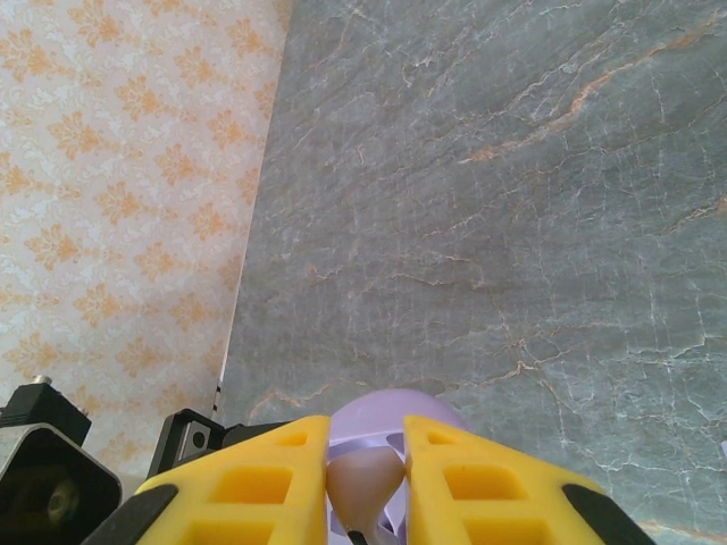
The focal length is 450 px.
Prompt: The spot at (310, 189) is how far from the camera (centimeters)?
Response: About 53.0cm

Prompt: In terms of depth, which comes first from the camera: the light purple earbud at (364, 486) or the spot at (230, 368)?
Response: The light purple earbud at (364, 486)

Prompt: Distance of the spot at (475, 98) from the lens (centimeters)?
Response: About 36.2cm

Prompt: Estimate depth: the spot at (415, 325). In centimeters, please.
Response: About 37.8cm

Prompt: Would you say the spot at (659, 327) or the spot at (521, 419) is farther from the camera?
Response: The spot at (521, 419)

